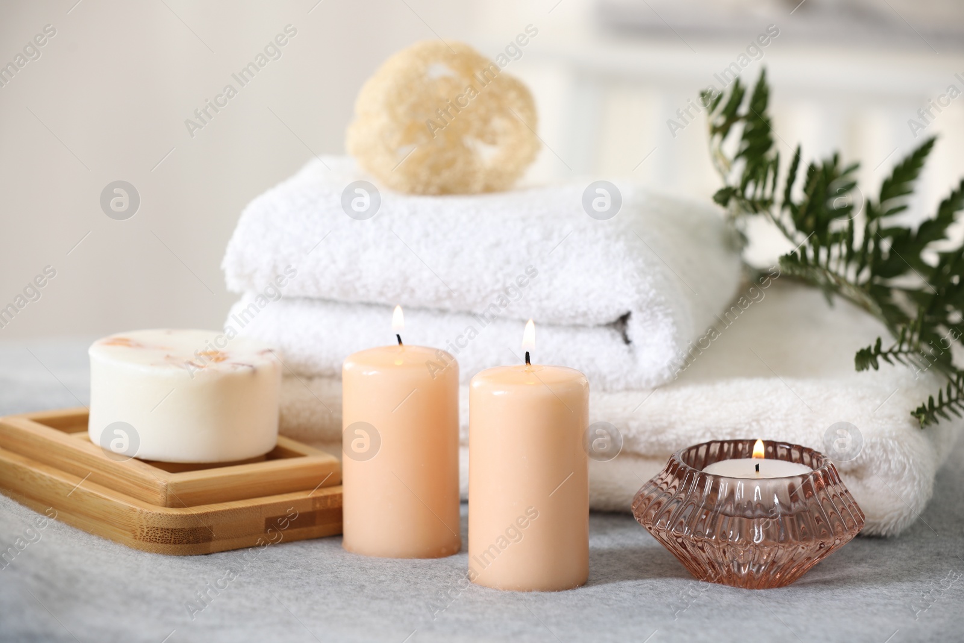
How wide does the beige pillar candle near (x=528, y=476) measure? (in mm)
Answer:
about 48 millimeters
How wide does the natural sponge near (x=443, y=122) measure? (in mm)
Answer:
about 89 millimeters
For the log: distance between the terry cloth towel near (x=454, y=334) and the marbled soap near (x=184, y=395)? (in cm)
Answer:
about 13.2 centimeters
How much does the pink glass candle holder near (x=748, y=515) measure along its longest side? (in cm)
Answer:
about 9.1 centimeters
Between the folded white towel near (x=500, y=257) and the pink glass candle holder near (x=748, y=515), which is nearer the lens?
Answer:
the pink glass candle holder
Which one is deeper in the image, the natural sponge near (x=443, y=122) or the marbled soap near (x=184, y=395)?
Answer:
the natural sponge
